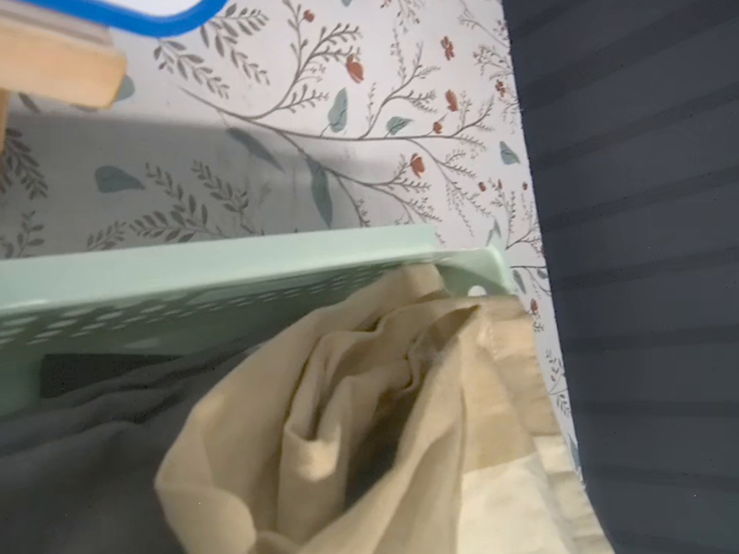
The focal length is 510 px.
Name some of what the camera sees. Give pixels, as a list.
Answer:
- pillowcase (414,494)

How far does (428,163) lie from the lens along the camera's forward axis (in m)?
0.386

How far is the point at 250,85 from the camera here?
0.270 meters

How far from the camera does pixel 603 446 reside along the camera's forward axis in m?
0.538

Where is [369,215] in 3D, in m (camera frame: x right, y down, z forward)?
(-0.004, -0.034, 0.328)

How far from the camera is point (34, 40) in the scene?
104 mm

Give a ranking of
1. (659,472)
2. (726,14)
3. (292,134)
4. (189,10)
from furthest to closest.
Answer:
(659,472)
(726,14)
(292,134)
(189,10)

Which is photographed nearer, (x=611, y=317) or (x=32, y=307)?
(x=32, y=307)

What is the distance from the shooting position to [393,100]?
36.7cm

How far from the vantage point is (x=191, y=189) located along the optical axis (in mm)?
232

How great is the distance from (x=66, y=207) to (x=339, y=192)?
16.2 centimetres

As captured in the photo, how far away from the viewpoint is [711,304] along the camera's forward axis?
489 mm

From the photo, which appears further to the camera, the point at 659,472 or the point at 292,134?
the point at 659,472

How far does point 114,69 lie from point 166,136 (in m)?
0.114

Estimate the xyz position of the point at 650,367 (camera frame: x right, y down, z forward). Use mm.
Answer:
(229, 76, 514)

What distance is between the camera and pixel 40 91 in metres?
0.111

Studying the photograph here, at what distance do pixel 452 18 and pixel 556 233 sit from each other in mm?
216
